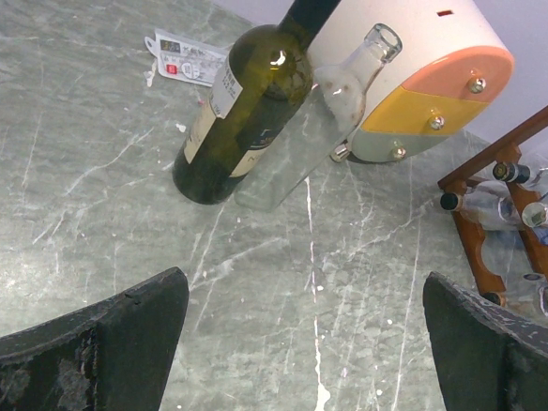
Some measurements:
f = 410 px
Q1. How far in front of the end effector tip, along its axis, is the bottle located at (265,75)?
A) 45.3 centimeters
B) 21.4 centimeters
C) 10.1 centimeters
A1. B)

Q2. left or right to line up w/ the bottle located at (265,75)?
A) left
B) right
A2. A)

